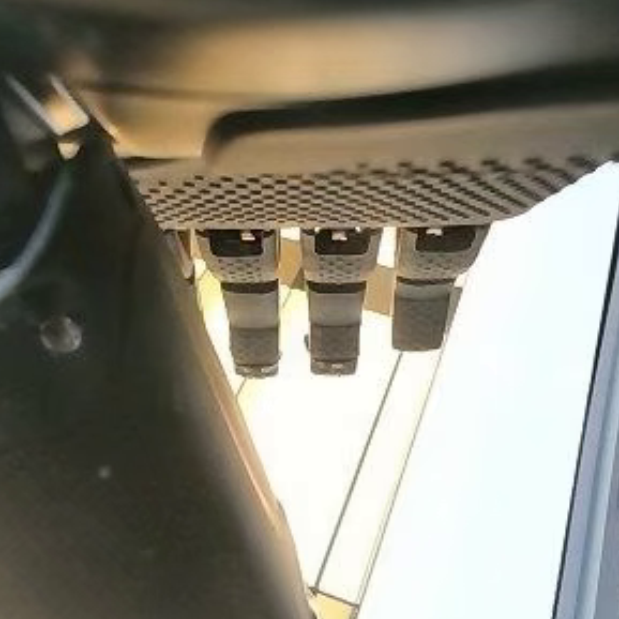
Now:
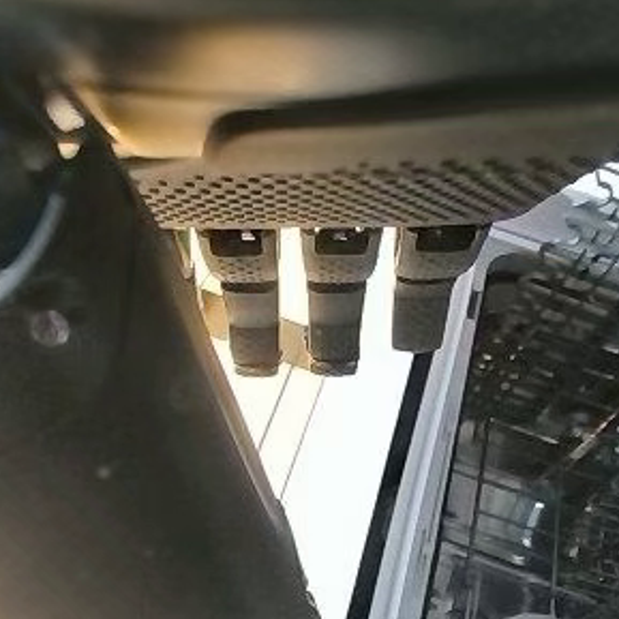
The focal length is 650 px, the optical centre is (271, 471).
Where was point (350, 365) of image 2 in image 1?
on the gripper
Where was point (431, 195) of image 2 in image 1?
on the gripper
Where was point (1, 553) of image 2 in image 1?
on the gripper
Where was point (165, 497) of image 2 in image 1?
on the gripper
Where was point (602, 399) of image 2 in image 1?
out of view
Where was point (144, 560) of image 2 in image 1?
on the gripper
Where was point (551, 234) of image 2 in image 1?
out of view
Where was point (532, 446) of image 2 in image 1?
out of view
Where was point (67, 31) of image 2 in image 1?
on the gripper
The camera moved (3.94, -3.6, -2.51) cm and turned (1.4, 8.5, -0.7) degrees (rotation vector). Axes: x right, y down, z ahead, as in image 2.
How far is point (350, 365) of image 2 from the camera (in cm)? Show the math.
Match in image 1: it moves with the camera, so can't triangulate
Estimated depth: about 17.4 cm
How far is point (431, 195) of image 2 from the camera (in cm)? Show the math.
Match in image 1: it moves with the camera, so can't triangulate
Estimated depth: about 7.3 cm
